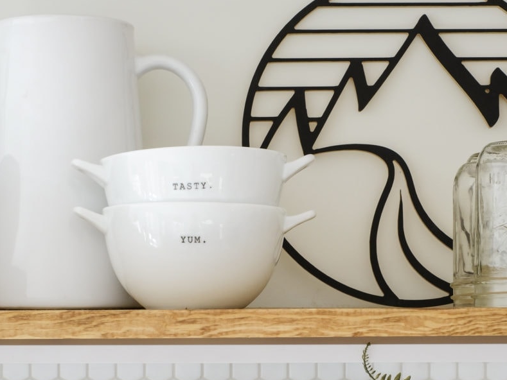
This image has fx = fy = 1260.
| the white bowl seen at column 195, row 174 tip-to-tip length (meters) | 0.177 |
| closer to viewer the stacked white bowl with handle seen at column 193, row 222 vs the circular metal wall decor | stacked white bowl with handle |
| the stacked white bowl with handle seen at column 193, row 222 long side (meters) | 0.178 |
